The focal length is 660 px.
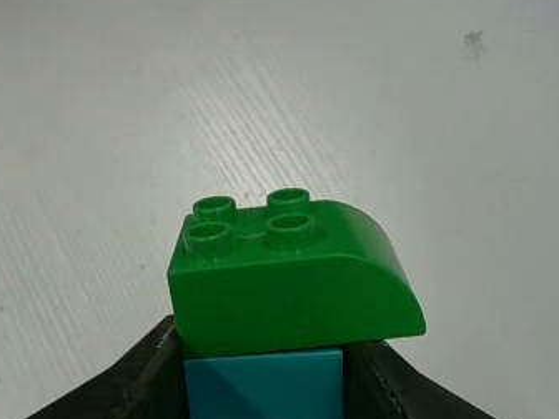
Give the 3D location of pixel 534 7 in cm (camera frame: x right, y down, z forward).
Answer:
(16.4, -13.0, 42.9)

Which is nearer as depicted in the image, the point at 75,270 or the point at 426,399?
the point at 426,399

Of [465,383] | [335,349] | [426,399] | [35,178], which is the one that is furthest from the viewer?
[35,178]

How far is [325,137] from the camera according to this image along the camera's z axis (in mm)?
377

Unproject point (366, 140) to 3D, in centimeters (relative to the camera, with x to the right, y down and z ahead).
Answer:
(5.0, -3.9, 37.9)

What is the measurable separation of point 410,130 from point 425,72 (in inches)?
1.67

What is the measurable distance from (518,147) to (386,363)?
307 millimetres

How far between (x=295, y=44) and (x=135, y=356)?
0.314m

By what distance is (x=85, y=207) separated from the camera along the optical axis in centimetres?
34.7

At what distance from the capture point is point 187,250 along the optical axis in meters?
0.127

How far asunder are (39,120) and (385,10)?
0.220 metres

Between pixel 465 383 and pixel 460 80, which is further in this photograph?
pixel 460 80

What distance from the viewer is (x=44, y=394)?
307mm

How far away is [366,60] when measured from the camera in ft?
1.314

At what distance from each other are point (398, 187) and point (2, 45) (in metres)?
0.243

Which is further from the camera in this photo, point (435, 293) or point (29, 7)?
point (29, 7)

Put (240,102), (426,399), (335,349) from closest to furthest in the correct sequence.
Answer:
(426,399) < (335,349) < (240,102)

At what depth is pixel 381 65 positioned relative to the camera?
40.0 cm

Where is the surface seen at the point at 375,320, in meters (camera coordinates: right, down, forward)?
(0.018, 0.021, 0.124)

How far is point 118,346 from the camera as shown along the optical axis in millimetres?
320

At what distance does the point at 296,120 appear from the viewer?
0.380 meters

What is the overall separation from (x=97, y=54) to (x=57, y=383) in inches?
7.49

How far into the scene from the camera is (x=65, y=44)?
15.20 inches
